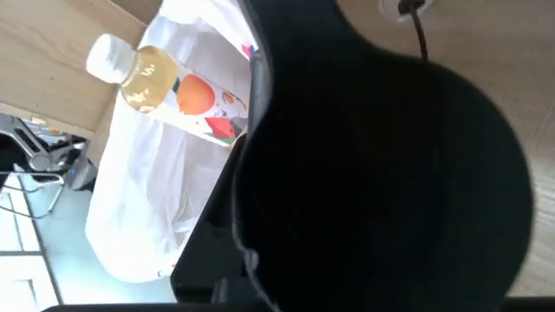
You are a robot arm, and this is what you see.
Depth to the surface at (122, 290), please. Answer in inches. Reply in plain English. 60.1 inches, roughly.
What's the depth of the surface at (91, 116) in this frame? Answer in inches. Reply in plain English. 25.7 inches or so.
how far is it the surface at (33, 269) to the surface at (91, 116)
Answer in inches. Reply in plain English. Close to 85.0 inches.
